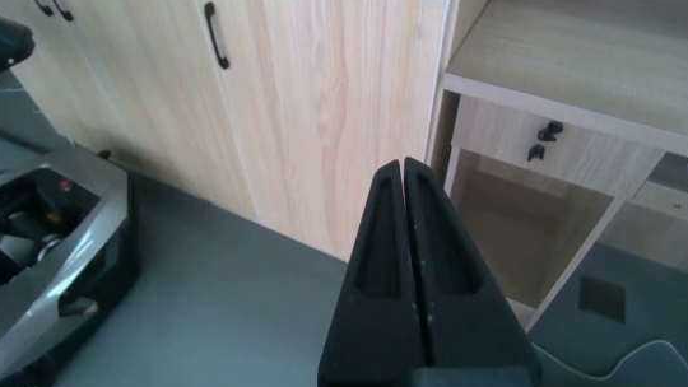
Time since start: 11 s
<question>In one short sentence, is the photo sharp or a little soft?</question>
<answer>The photo is a little soft and slightly blurry.</answer>
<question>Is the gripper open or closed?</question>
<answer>Closed, or very nearly so.</answer>
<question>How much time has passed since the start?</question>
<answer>11 seconds</answer>
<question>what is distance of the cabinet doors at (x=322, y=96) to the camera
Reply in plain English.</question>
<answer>The z-distance from the camera to the cabinet doors at (x=322, y=96) is 68.7 centimeters.</answer>
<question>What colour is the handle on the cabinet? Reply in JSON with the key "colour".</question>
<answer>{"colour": "black"}</answer>
